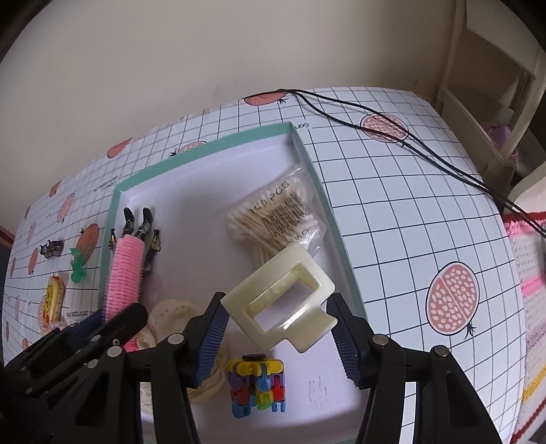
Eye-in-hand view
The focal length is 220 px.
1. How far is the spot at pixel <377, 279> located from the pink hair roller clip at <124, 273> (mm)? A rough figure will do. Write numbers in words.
one hundred ninety-eight millimetres
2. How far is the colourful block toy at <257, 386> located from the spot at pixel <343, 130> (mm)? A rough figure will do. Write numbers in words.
two hundred sixty-seven millimetres
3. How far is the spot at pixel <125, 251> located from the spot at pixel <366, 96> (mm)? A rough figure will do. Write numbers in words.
three hundred sixty-one millimetres
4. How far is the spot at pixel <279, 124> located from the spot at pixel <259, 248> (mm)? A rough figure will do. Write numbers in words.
one hundred thirty-eight millimetres
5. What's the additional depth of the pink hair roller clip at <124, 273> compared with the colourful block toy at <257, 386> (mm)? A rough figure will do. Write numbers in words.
thirty-one millimetres
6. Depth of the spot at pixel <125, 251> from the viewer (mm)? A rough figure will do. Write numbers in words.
one hundred forty-three millimetres
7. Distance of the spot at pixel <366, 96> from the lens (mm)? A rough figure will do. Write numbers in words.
two hundred seventy-three millimetres
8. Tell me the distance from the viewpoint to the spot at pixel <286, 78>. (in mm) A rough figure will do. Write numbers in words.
three hundred twenty-eight millimetres
